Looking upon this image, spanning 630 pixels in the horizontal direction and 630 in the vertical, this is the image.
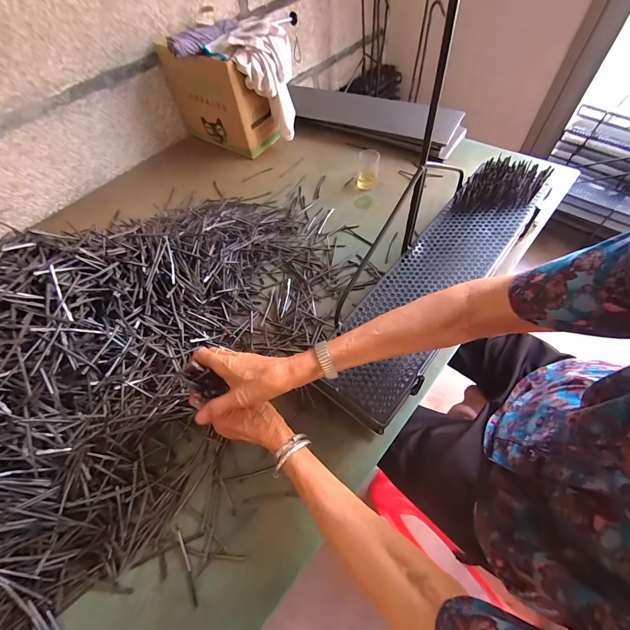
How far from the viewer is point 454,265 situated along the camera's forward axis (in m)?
0.541

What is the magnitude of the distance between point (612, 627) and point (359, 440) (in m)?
0.310

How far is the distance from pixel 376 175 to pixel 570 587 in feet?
2.787

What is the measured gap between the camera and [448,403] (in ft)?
3.536

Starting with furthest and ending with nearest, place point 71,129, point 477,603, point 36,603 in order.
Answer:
1. point 71,129
2. point 36,603
3. point 477,603

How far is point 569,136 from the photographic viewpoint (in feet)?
4.607

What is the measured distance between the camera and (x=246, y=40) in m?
0.721

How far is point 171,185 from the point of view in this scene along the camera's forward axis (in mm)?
888

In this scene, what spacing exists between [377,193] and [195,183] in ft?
1.720

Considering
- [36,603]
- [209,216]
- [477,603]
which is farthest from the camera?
[209,216]

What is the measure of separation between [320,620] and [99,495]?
752 mm

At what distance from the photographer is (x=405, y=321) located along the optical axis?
36.8 centimetres

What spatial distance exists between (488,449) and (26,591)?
0.657 m

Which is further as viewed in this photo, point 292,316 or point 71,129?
point 71,129

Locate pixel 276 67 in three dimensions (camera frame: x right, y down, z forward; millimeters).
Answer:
(-97, -633, 776)

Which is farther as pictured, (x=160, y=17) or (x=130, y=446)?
(x=160, y=17)

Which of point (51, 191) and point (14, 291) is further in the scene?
point (51, 191)

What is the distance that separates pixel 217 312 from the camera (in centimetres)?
60.4

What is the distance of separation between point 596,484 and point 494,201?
0.506 metres

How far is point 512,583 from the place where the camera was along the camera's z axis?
1.287ft

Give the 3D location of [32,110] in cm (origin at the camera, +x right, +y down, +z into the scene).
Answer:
(-68.1, -49.1, 73.2)

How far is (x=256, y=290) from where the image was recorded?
0.647 m

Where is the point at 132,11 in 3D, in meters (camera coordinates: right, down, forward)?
(-0.472, -0.782, 0.785)
